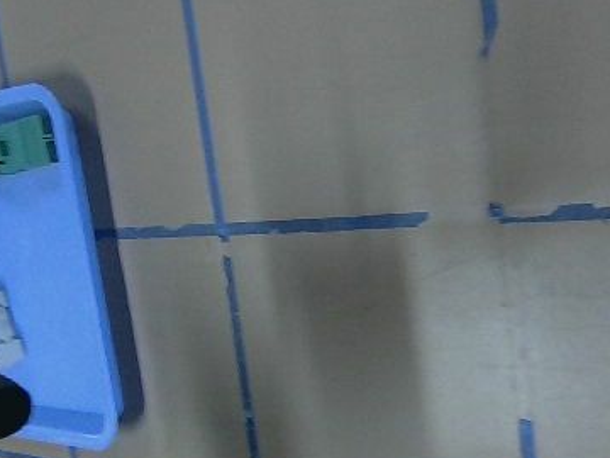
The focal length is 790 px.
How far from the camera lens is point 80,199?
0.689 m

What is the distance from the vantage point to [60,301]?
766 mm

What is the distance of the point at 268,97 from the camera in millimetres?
588

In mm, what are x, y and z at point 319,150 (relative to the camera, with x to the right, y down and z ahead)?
(11, -57, 570)

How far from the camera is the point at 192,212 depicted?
65.0 cm

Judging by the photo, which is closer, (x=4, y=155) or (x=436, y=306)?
(x=436, y=306)

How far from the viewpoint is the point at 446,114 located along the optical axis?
0.509m

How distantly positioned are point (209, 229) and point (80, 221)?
126 mm

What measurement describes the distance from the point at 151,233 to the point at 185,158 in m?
0.078

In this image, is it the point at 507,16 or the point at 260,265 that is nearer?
the point at 507,16

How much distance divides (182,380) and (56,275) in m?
0.171

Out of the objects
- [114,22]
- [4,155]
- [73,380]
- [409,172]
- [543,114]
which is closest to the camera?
[543,114]

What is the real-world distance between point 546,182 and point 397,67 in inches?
4.95

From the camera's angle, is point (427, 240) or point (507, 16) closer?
point (507, 16)

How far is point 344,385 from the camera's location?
1.938ft

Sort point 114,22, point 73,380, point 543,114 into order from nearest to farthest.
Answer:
point 543,114
point 114,22
point 73,380

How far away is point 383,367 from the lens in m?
0.568

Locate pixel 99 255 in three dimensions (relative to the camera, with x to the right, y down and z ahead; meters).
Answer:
(-0.186, 0.024, 0.724)

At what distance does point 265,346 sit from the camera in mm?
629

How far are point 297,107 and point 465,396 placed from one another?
23.6 centimetres

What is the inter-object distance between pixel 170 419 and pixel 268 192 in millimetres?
242

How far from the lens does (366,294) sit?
0.567 m

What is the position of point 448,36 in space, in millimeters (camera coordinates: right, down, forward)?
(91, -123, 500)
